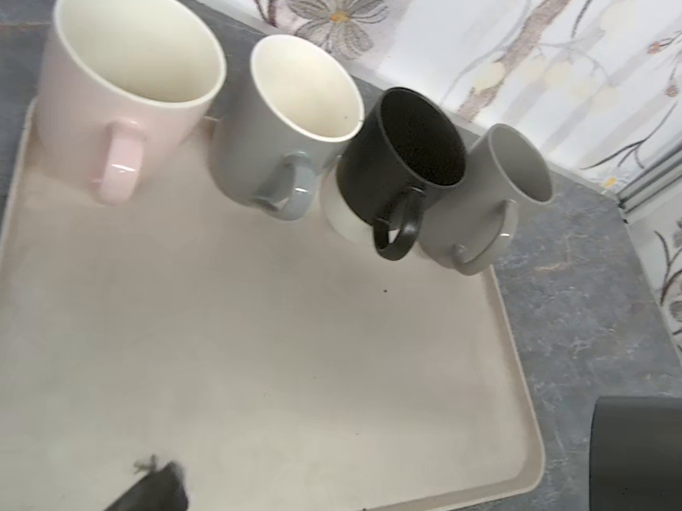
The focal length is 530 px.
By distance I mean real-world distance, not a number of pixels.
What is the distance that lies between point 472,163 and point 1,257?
0.303m

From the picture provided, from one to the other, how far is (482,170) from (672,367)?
0.434 metres

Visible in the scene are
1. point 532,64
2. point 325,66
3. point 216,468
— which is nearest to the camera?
point 216,468

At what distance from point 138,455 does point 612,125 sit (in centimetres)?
69.1

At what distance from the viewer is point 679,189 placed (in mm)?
755

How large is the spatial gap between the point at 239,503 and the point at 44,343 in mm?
124

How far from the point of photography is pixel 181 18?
0.314 m

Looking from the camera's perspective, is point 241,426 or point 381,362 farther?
point 381,362

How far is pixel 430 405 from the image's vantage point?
40.4 centimetres

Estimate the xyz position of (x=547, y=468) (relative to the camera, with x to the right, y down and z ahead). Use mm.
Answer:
(177, 168, 443)

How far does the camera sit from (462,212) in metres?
0.429

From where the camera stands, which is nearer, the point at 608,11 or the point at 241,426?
the point at 241,426

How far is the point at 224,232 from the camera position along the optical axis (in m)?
0.380

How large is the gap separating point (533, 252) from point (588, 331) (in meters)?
0.102

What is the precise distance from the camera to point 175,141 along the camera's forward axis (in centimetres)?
30.2

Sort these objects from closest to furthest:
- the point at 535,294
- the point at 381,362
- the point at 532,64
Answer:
the point at 381,362
the point at 535,294
the point at 532,64

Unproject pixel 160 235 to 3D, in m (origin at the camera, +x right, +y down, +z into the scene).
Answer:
(-0.108, -0.014, 0.356)

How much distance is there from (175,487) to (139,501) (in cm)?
1.1

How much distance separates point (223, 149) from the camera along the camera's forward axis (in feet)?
1.213

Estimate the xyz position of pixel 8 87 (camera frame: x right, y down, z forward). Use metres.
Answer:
(-0.196, -0.098, 0.354)

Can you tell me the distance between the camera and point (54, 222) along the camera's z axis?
0.327m

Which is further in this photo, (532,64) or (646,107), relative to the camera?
(646,107)

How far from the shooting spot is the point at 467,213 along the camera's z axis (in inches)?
16.79
